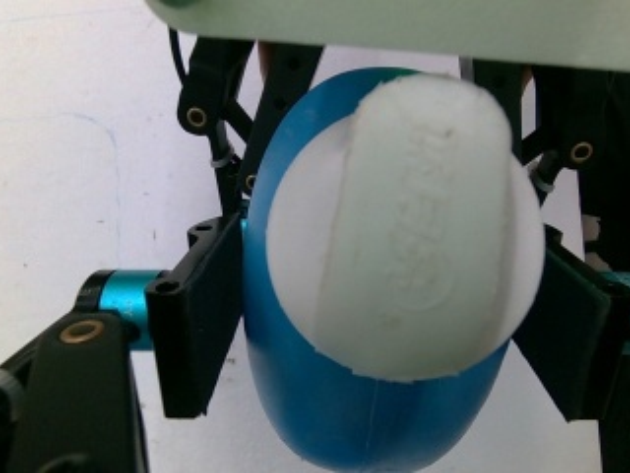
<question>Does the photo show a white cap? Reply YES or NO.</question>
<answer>YES.</answer>
